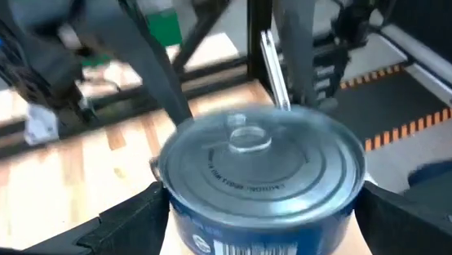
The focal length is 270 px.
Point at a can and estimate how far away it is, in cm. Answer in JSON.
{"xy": [260, 164], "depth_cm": 10.0}
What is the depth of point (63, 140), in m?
0.483
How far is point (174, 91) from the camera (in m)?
0.139
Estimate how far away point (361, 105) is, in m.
1.679
